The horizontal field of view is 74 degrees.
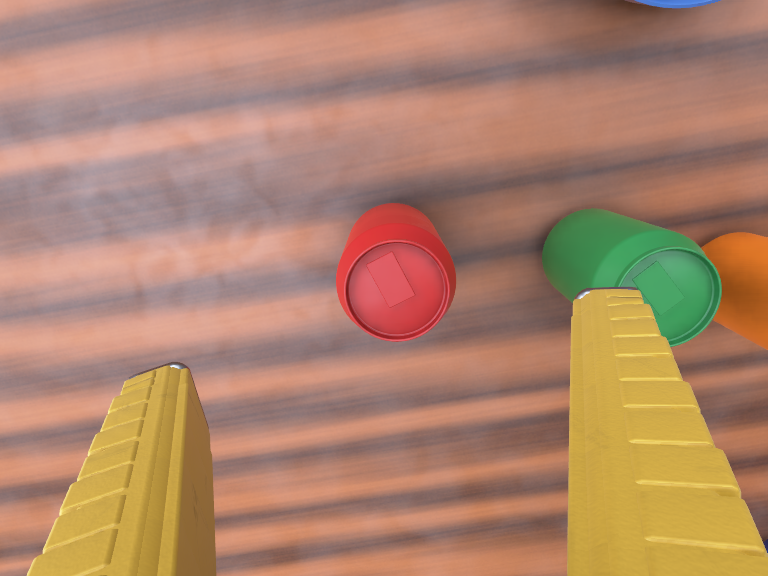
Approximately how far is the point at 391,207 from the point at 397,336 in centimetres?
9.0

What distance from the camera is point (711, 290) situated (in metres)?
0.241

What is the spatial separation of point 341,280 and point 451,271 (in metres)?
0.053

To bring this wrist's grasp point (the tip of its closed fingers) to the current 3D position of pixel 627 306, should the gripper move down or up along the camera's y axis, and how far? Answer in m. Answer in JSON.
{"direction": "up", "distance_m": 0.020}

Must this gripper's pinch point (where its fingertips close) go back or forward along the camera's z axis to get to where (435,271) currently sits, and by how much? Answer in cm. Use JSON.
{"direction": "forward", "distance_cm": 7.1}

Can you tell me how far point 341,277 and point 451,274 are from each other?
0.053 m

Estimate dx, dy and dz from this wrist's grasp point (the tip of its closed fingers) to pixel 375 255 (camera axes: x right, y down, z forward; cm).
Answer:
(-0.4, -4.0, 6.9)

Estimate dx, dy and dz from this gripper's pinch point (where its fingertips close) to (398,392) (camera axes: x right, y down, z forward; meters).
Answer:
(0.011, 0.052, 0.207)

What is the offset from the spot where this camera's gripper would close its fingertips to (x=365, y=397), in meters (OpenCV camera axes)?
(-0.014, 0.056, 0.208)

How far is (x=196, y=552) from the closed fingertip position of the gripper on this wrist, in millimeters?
82

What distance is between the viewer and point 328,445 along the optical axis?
38.6cm

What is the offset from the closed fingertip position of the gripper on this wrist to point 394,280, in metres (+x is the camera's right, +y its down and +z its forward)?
(0.005, -0.029, 0.071)

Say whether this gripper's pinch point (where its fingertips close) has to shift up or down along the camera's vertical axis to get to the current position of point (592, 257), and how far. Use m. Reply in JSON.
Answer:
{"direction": "up", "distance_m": 0.041}

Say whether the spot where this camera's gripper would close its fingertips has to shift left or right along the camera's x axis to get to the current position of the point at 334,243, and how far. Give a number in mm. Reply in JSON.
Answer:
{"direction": "left", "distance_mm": 33}

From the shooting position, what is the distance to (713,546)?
2.45 inches

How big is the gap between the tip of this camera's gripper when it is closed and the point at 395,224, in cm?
9.5

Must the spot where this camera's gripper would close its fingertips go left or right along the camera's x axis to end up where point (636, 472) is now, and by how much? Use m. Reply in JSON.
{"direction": "right", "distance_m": 0.038}

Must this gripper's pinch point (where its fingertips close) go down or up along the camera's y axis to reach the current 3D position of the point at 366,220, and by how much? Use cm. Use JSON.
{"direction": "up", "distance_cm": 6.2}

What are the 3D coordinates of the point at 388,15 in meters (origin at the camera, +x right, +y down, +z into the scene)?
(0.003, -0.163, 0.304)

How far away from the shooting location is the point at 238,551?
0.413m
